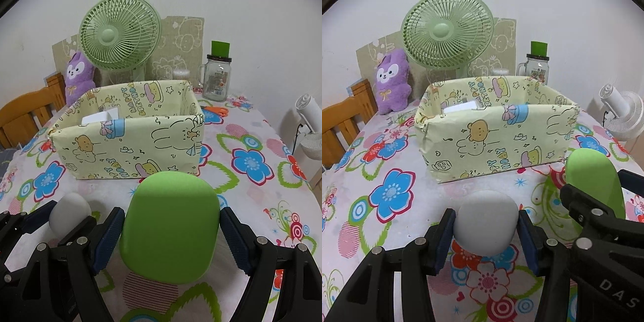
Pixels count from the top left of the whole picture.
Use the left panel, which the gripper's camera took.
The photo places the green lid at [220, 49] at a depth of 30.6 centimetres.
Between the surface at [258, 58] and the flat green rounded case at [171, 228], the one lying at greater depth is the surface at [258, 58].
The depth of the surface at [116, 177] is 21.1 centimetres.
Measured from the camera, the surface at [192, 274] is 8.3 centimetres away.
